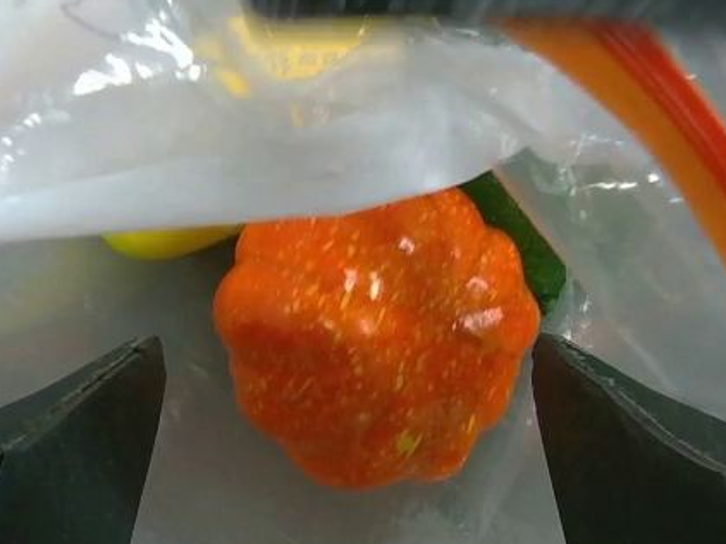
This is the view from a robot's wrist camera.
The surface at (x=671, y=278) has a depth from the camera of 23.7 cm.
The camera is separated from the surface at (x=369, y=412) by 15.0 cm.
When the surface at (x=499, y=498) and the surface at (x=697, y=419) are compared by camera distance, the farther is the surface at (x=499, y=498).
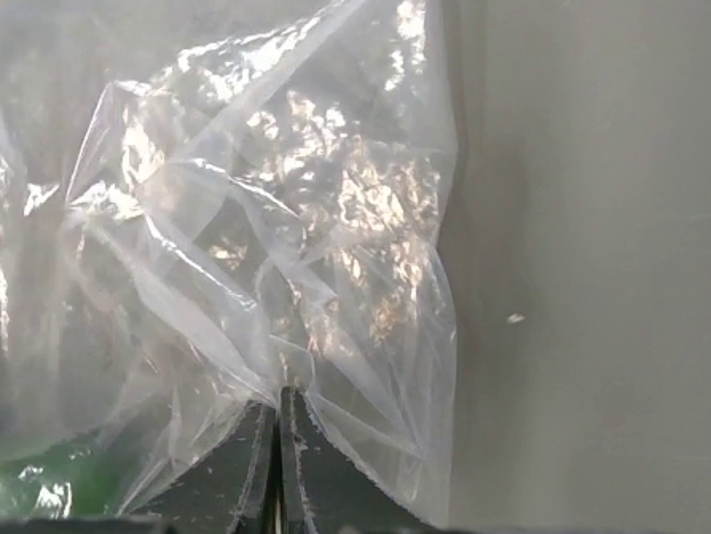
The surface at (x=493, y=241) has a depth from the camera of 14.8 cm.
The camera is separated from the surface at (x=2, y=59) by 18.1 cm.
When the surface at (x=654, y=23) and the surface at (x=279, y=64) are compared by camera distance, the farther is the surface at (x=279, y=64).
